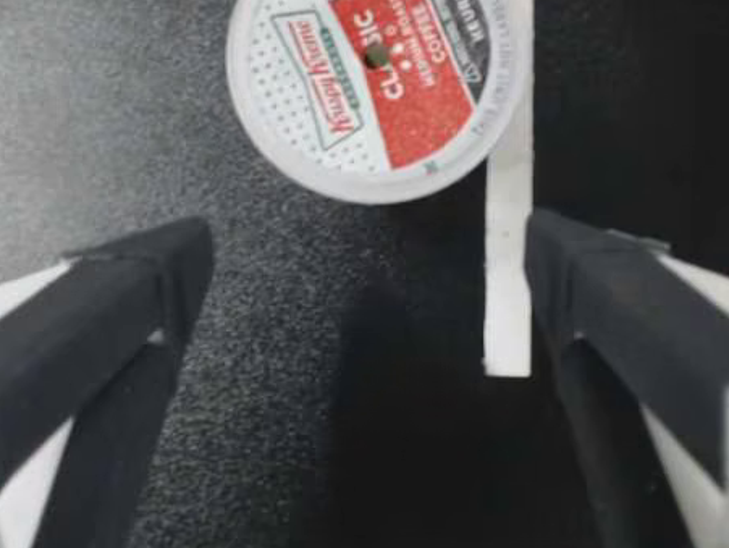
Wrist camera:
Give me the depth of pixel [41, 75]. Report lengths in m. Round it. 0.21
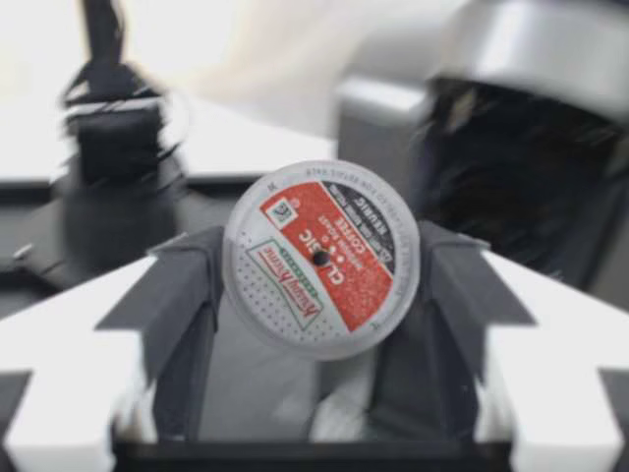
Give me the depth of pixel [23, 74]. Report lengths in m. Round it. 0.93
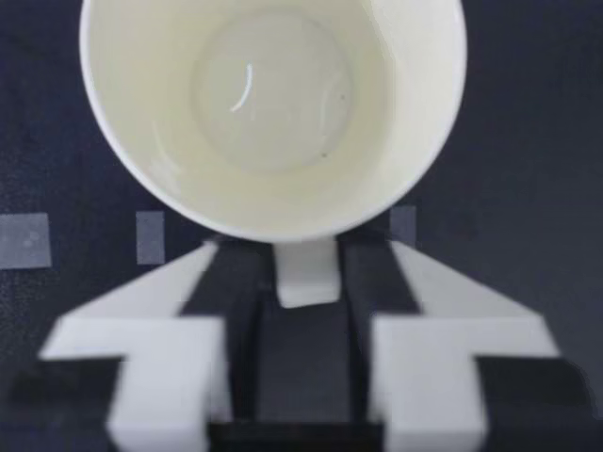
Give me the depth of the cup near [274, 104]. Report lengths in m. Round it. 0.21
